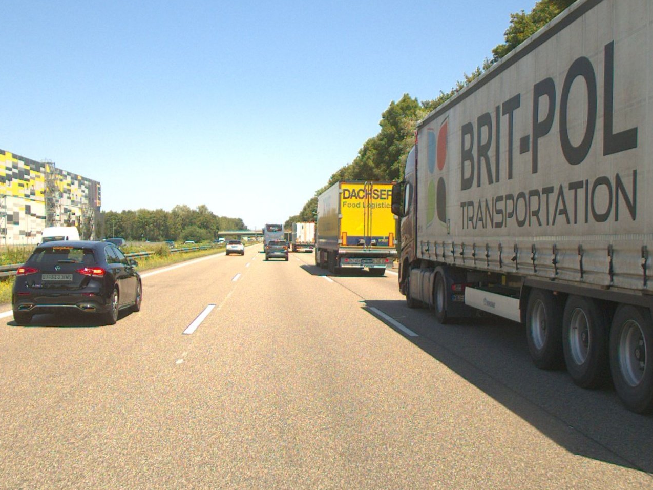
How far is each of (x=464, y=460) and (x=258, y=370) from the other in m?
4.11

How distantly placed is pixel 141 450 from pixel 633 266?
4622 mm

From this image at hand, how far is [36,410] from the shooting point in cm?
735

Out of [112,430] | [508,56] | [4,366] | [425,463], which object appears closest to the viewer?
[425,463]

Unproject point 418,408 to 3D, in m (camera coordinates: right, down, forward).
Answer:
(0.84, 1.44, 7.67)

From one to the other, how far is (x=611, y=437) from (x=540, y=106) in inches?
180

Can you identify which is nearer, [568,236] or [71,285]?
[568,236]

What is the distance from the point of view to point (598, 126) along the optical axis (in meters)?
8.38

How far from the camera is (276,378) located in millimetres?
9206

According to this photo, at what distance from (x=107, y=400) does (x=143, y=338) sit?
493 cm

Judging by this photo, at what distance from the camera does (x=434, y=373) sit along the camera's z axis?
9756 millimetres

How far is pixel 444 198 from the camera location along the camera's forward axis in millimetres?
15521

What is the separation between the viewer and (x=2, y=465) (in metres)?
5.50

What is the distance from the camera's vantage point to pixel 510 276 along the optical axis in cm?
1312

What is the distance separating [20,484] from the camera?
17.0ft

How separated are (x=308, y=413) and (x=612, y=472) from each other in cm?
269

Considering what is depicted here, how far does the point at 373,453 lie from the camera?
604cm

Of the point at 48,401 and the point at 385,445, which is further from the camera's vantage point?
the point at 48,401

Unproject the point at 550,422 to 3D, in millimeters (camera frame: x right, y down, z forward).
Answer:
(1913, 1446, 7191)

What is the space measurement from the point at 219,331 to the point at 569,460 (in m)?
8.70

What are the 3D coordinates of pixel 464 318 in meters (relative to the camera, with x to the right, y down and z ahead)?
(2.35, 1.20, 14.21)

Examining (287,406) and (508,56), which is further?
(508,56)

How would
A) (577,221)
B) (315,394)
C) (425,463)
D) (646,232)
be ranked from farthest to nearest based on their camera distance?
(577,221), (315,394), (646,232), (425,463)
